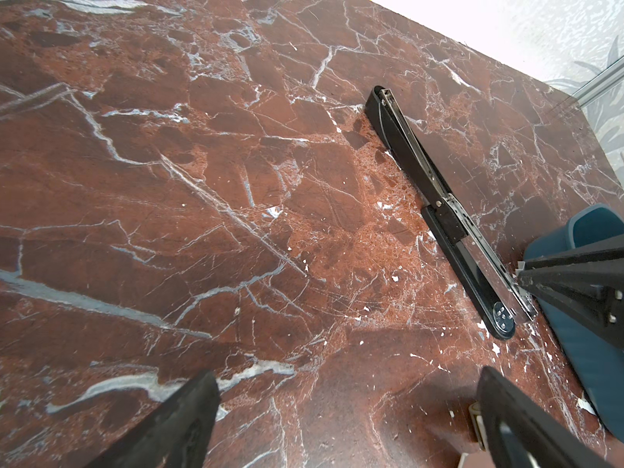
Can you tell how far the stapler seen at (440,203) is from the camera? In millimetres, please. Answer in a sentence.
The depth of the stapler seen at (440,203) is 277 mm.
Which side of the fingers is the stapler seen at (440,203) on, and how far over? In millimetres, please. Answer in a sentence.
Seen from the wrist camera, the stapler seen at (440,203) is offset from the fingertips by 102 mm right.
